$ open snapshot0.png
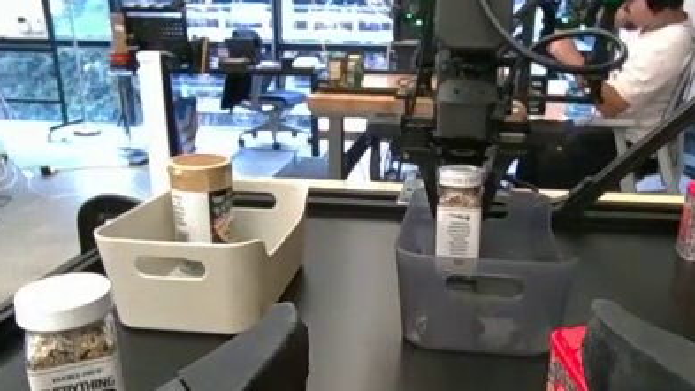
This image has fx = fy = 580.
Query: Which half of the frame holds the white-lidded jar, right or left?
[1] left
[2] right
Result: 1
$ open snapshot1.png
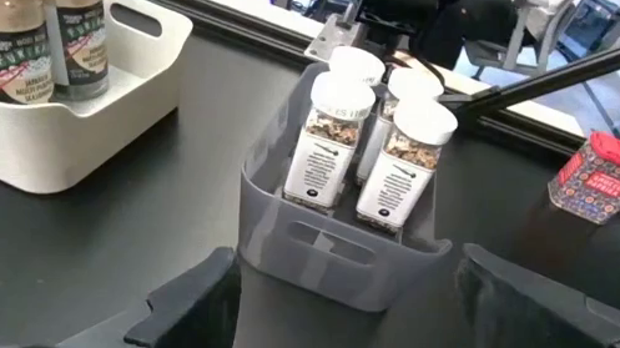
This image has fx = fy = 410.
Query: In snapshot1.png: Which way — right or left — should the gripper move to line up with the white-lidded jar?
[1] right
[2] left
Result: 1
